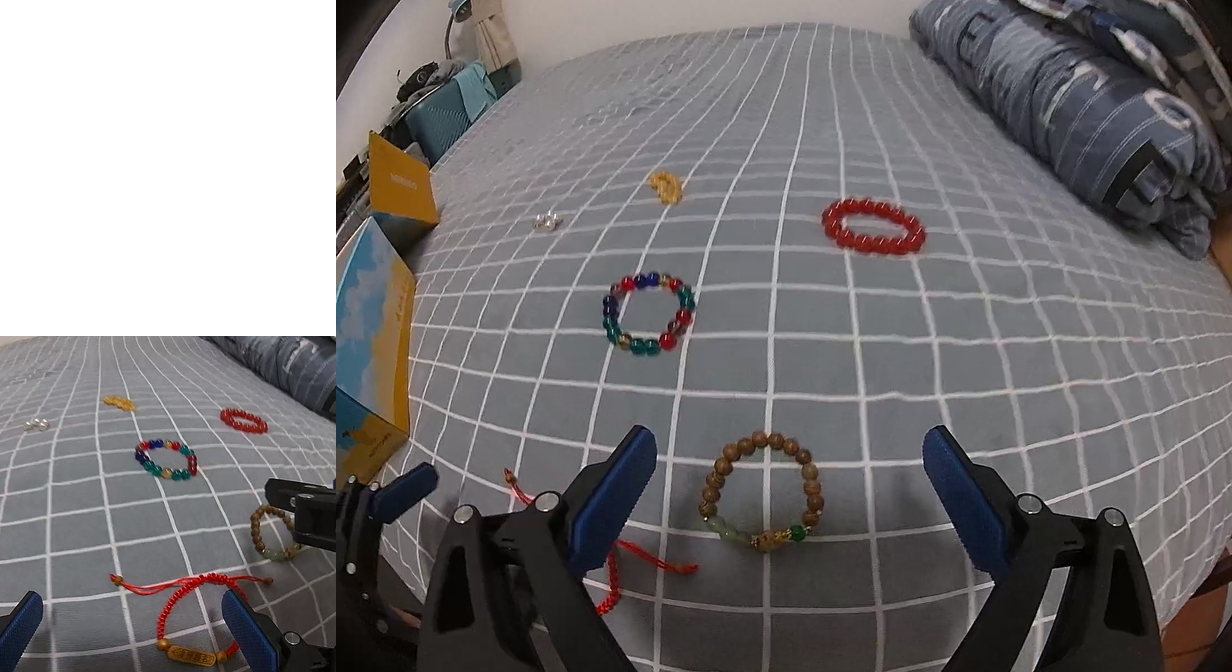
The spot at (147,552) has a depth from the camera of 6.2 inches.
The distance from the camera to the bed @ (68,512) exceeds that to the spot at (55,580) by 1.5 inches.
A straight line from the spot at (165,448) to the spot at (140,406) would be 4.7 inches long.
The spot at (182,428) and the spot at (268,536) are 6.6 inches apart.
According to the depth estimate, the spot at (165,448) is 9.6 inches from the camera.
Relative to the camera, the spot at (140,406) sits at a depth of 12.4 inches.
